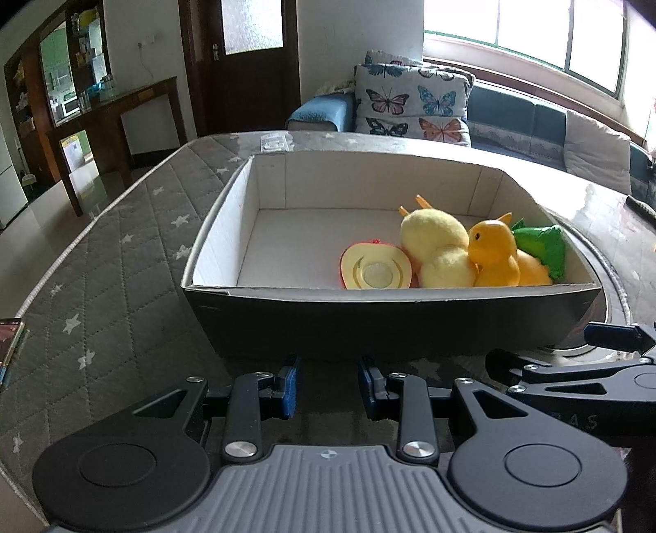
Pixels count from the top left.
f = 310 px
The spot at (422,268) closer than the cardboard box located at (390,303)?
nope

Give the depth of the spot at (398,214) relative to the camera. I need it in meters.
0.318 meters

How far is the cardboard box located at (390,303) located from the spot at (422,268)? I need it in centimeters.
7.5 centimeters

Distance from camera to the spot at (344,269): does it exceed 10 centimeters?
yep

